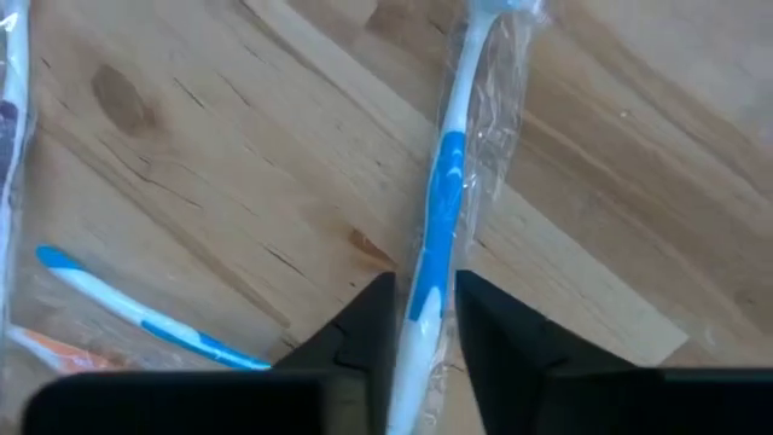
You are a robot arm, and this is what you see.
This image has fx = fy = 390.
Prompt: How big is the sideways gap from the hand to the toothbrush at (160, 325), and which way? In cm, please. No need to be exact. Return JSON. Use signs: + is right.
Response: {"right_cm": -10}

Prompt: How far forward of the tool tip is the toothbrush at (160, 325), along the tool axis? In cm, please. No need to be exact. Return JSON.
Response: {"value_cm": 3}

